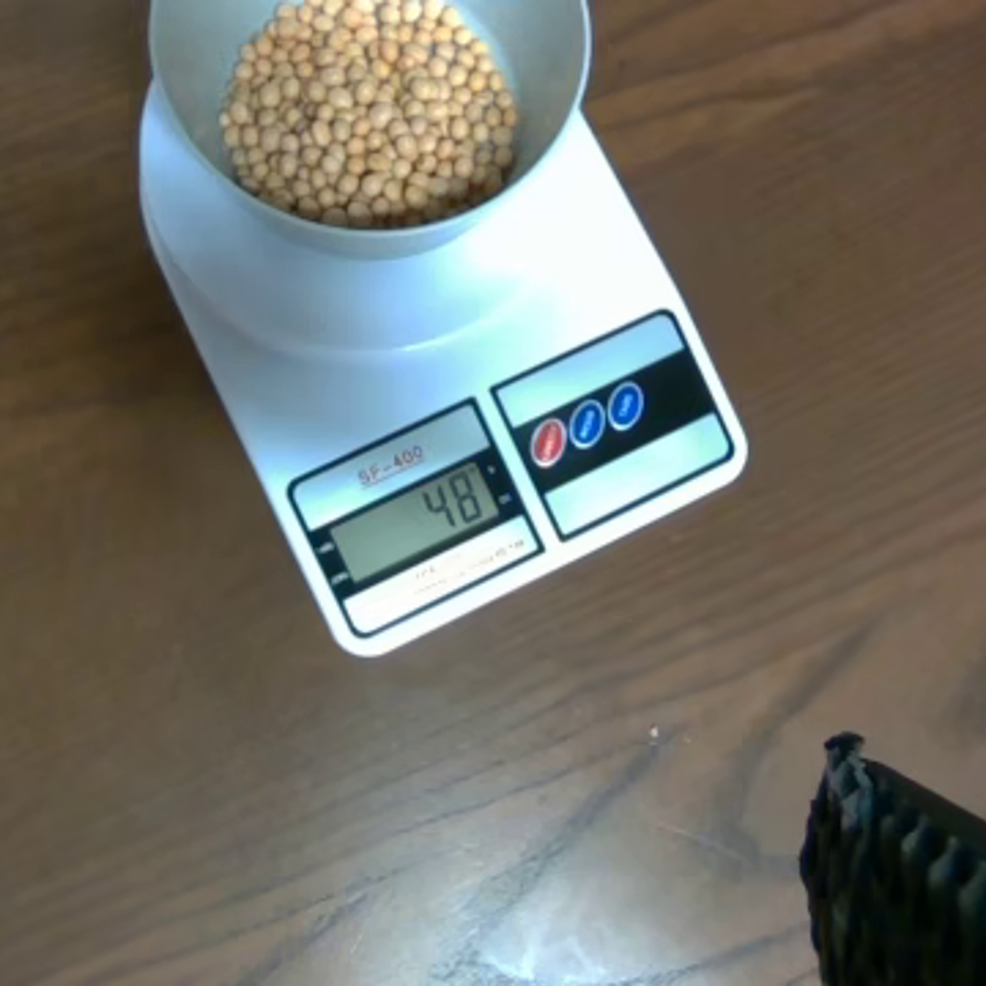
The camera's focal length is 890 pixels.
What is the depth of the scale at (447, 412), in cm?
29.7
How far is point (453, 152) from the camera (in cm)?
27.0
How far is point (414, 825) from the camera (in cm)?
28.8
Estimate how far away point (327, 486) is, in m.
0.282
